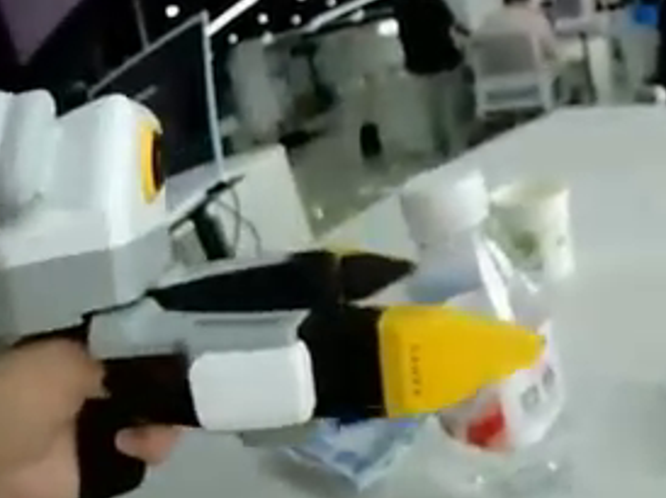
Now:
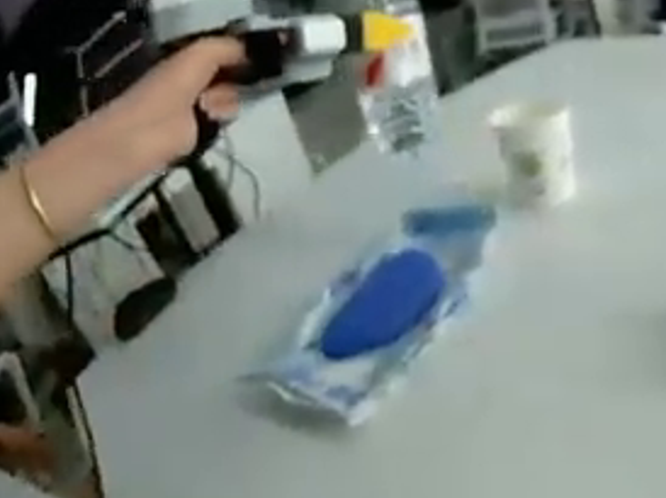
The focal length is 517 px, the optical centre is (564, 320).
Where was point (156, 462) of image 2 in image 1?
out of view
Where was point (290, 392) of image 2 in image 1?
[300, 455]
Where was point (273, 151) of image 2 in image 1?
[274, 207]
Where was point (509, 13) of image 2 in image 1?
[507, 74]
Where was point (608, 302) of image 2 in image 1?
[603, 381]
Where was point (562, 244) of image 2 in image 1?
[559, 322]
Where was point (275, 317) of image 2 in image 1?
hidden
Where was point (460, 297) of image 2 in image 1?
hidden
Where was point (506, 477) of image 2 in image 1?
out of view
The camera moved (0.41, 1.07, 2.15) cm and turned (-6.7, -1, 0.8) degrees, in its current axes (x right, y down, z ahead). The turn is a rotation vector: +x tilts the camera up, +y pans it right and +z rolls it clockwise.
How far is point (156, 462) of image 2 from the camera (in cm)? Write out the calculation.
Match in image 1: out of view, so can't triangulate
Depth by eye ≈ 27.0 cm
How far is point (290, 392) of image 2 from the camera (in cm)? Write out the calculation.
Match in image 1: (300, 455)
Lens distortion: too large to triangulate
Depth by eye ≈ 27.1 cm
